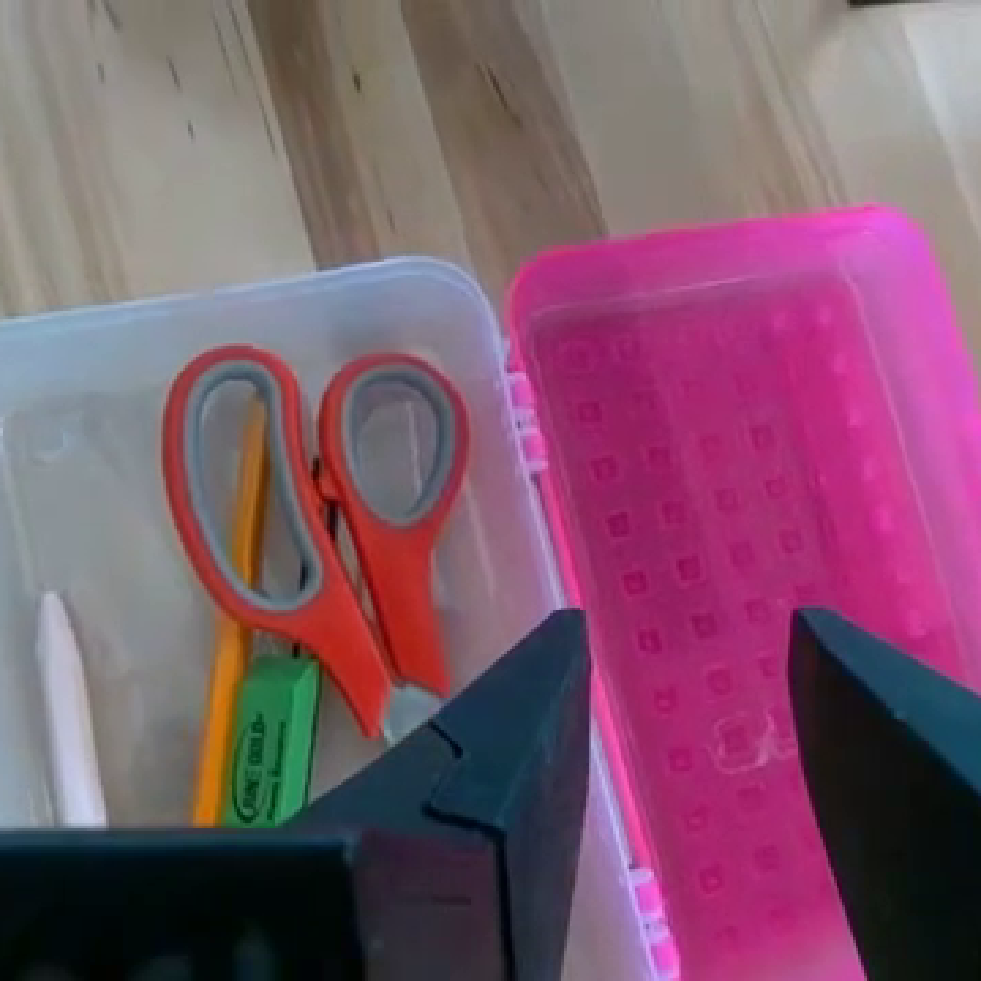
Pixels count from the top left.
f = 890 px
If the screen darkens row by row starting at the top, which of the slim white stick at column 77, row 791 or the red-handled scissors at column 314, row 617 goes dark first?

The red-handled scissors

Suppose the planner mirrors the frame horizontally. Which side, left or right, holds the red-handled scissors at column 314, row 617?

Right

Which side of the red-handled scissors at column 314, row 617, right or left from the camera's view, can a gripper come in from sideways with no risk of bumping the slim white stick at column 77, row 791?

Right

